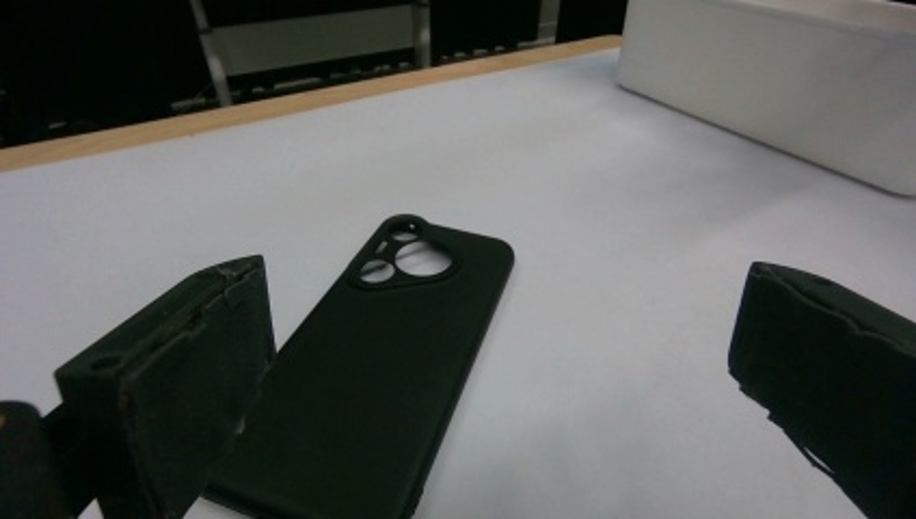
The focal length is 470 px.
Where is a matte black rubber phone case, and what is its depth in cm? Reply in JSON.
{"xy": [331, 457], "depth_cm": 15.9}
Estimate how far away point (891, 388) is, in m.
0.062
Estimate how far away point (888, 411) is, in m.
0.062
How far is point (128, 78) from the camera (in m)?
1.420
